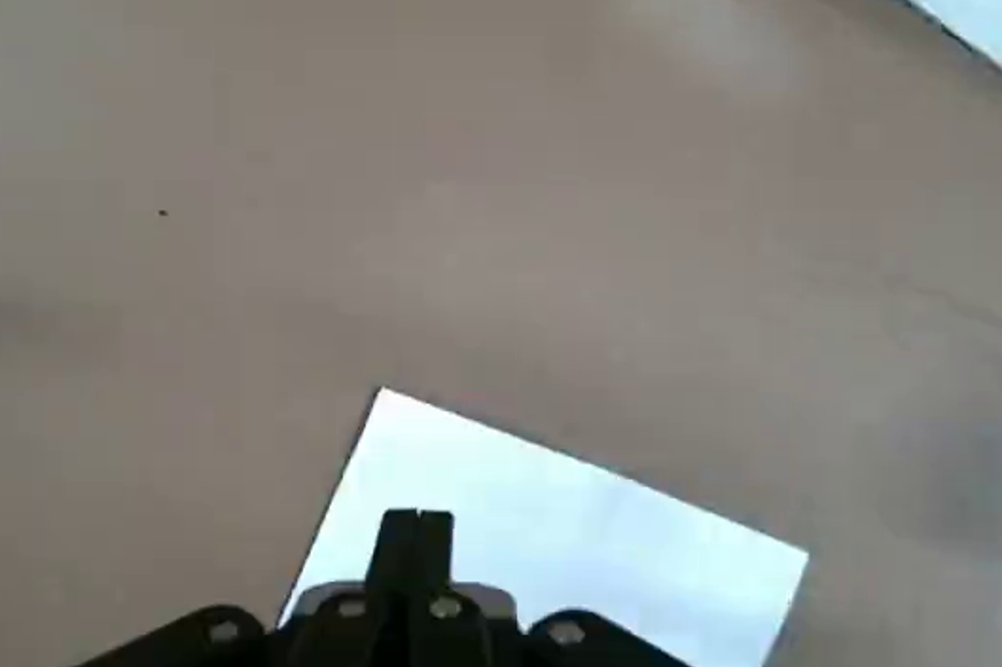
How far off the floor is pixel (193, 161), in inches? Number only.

0.0

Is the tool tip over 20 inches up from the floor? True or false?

false

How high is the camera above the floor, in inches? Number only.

14.3

